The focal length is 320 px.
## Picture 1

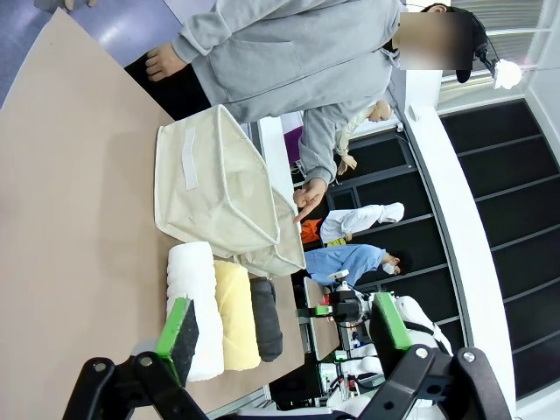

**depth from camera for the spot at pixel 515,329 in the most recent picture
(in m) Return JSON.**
{"result_m": 2.84}

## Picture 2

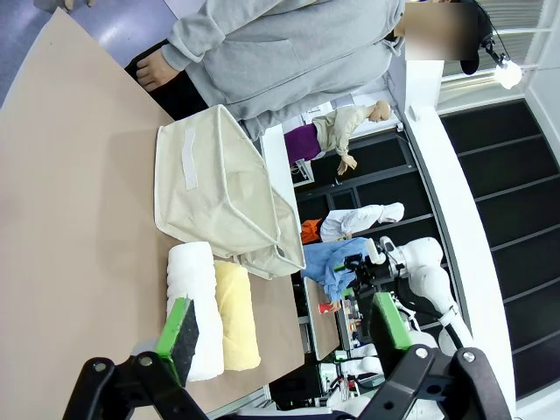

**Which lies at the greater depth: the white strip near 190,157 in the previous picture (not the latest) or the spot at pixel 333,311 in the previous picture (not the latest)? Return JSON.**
{"result": "spot at pixel 333,311 in the previous picture (not the latest)"}

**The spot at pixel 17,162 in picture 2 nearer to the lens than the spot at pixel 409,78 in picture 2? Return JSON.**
{"result": true}

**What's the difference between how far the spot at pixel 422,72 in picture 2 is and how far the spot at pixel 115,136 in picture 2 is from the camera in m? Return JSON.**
{"result_m": 2.70}

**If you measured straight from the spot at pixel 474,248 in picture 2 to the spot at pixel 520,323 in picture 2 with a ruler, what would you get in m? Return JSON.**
{"result_m": 1.12}

